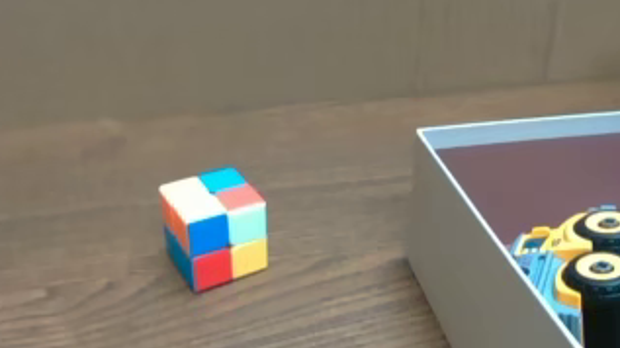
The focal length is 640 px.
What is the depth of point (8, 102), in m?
0.571
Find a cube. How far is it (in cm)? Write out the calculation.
Location: (212, 204)
Edge pixels: (201, 175), (232, 280)
Size in the image = √((232 − 201)² + (280 − 175)²) = 109 px
True size ≈ 6.7 cm
Distance = focal length × true size ÷ size in the image = 640 × 6.7 ÷ 109 = 39.3 cm
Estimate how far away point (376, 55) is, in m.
0.619
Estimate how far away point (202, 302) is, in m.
0.372
